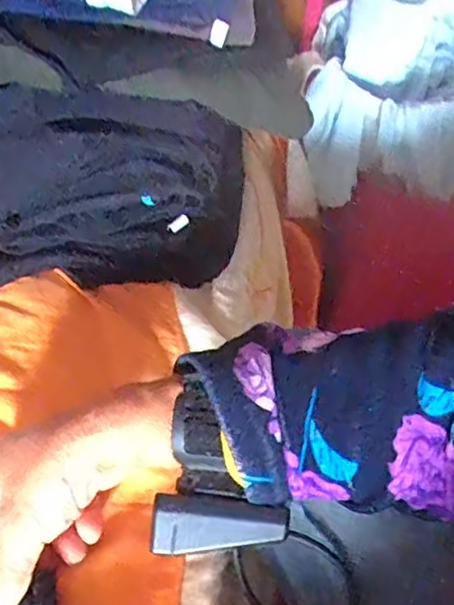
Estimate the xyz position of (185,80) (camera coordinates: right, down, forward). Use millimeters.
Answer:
(-26, -139, 401)

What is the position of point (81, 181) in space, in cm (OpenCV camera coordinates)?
(-10.0, -8.3, 44.0)

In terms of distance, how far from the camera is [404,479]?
0.910 feet

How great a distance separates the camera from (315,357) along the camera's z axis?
30.0 cm

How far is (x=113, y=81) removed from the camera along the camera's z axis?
392mm

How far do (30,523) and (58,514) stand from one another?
1.4cm

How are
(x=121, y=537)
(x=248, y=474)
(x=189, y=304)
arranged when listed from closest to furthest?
(x=248, y=474), (x=121, y=537), (x=189, y=304)

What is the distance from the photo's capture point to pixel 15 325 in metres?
0.469

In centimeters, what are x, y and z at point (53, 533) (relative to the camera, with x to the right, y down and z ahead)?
(-8.8, 11.8, 31.5)

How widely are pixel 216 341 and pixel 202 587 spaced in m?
0.169

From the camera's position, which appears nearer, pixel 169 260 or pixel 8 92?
pixel 8 92

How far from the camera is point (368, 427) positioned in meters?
0.281

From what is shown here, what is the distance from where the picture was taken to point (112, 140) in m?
0.414

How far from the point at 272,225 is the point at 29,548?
36.0 centimetres

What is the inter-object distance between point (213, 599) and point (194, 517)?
0.079 metres

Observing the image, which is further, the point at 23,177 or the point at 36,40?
the point at 23,177

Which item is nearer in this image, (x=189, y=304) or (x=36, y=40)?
(x=36, y=40)

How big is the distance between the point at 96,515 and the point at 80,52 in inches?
10.93

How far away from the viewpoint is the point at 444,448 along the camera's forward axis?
0.278 meters

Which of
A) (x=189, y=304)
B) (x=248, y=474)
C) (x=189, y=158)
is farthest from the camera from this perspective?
(x=189, y=304)

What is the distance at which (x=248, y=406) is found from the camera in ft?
0.938

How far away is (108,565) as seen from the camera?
1.196ft

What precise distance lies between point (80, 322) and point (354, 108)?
0.281 meters
